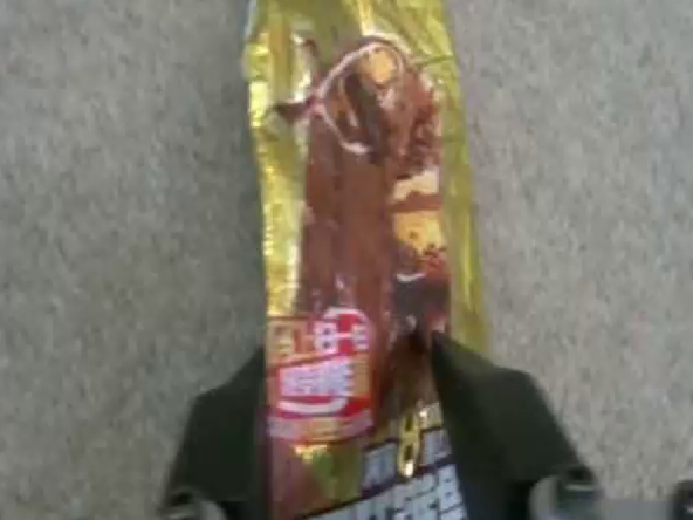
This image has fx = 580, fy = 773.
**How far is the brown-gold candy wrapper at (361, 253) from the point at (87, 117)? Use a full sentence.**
The straight-line distance between the brown-gold candy wrapper at (361, 253) and the point at (87, 117) is 8.3 cm.

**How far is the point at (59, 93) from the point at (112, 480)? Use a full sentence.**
The straight-line distance between the point at (59, 93) and the point at (112, 480) is 8.0 cm.

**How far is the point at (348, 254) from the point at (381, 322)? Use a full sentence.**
The straight-line distance between the point at (348, 254) and the point at (381, 322) is 1.3 cm.

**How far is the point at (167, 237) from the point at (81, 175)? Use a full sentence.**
The straight-line distance between the point at (167, 237) and the point at (81, 175) is 2.6 cm.

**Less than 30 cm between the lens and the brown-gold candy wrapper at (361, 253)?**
yes

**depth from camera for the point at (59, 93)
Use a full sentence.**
The camera sees the point at (59, 93) at a depth of 15.4 cm.

